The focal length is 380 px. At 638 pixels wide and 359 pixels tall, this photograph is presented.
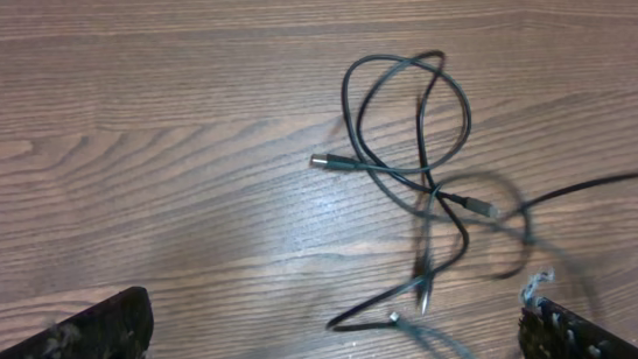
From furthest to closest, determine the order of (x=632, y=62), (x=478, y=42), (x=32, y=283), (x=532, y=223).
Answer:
(x=632, y=62)
(x=478, y=42)
(x=532, y=223)
(x=32, y=283)

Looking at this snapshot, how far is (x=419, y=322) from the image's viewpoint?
13.04 inches

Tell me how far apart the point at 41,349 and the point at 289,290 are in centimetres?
26.4

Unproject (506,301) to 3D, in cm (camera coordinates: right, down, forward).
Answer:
(17.7, 11.5, 34.6)

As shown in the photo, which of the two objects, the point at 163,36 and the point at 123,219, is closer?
the point at 123,219

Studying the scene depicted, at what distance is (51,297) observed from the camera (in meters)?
0.30

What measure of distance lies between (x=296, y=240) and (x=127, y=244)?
13.5 centimetres

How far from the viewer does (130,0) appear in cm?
34.9

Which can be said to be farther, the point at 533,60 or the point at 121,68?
the point at 533,60

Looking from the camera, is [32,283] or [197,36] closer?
[32,283]

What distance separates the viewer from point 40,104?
32.2 cm

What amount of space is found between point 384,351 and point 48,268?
275 mm

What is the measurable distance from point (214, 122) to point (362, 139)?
13.4cm

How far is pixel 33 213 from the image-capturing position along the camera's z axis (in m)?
0.31

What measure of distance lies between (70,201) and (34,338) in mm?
283

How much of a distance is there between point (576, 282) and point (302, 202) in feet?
0.93

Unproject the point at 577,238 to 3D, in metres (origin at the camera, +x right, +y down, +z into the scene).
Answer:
(0.264, 0.060, 0.368)

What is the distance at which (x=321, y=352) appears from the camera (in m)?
0.32

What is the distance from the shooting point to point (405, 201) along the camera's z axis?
350 millimetres

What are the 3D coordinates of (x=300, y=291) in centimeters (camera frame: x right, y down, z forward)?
(-1.5, 9.5, 32.2)

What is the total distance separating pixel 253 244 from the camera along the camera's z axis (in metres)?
0.32

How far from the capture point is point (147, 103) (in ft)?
1.10

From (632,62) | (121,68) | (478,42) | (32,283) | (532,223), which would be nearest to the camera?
(32,283)
